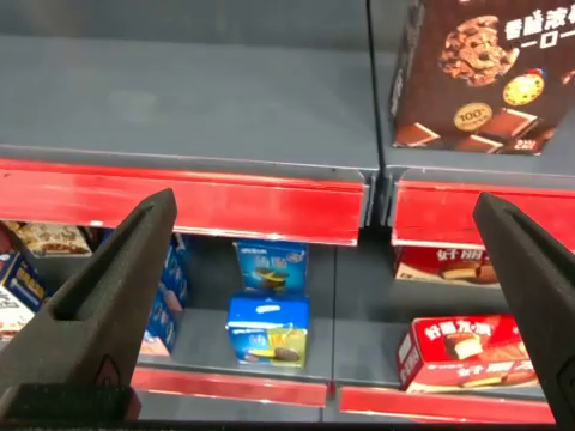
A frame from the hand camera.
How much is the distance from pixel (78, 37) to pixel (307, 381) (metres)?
0.489 meters
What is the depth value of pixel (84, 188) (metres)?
0.252 meters
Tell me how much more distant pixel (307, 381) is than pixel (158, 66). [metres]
0.236 meters
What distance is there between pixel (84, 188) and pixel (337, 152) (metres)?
0.164 meters
